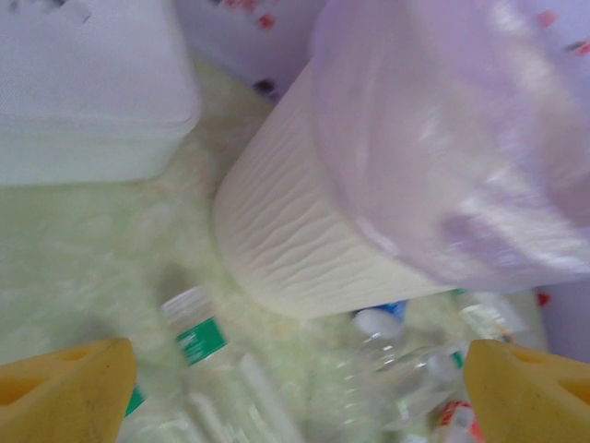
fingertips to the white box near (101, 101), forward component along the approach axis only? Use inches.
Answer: 9 inches
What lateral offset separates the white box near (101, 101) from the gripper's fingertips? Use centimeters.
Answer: 16 centimeters left
